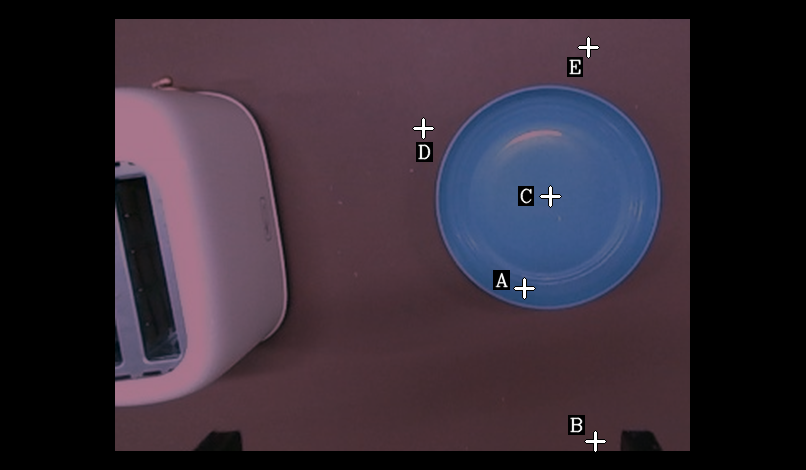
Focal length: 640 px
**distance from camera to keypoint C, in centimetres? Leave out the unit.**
56.5

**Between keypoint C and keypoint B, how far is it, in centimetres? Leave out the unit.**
24.1

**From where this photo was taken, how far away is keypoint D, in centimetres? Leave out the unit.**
57.5

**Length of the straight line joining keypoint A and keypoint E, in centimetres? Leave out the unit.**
22.3

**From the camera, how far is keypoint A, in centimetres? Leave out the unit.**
57.4

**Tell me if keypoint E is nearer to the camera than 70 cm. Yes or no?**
Yes.

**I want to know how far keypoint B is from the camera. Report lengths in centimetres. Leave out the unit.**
60.3

